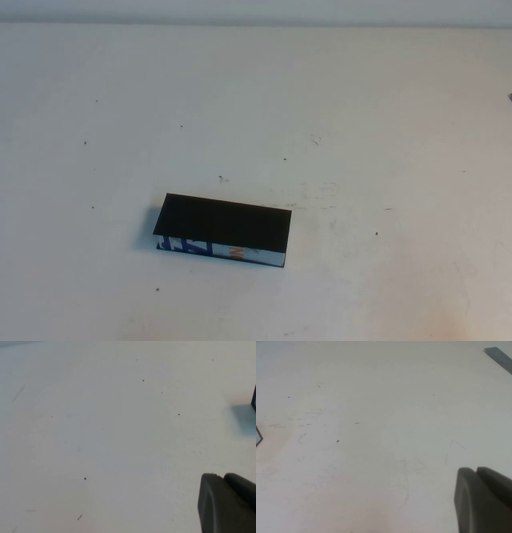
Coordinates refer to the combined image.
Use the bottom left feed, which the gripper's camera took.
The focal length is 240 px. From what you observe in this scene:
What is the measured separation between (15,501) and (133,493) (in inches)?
5.05

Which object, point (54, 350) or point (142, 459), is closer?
point (142, 459)

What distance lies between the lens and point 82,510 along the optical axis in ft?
0.826

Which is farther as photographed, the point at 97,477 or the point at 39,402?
the point at 39,402

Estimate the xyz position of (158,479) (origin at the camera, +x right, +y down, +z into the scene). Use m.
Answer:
(0.035, 0.042, 0.271)

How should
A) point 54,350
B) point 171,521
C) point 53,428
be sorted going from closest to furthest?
point 171,521, point 53,428, point 54,350

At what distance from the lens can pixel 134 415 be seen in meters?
0.360

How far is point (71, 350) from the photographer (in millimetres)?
545

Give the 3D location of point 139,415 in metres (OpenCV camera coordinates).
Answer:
(0.019, -0.040, 0.358)

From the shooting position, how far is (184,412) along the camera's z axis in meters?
0.355

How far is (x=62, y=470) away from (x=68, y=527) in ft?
0.247

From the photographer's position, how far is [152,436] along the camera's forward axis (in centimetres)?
32.3

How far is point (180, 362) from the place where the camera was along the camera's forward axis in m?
0.464

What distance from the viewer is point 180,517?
0.236 m

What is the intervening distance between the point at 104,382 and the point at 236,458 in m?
0.259

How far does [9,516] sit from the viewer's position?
10.03 inches

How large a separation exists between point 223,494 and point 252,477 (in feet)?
0.651
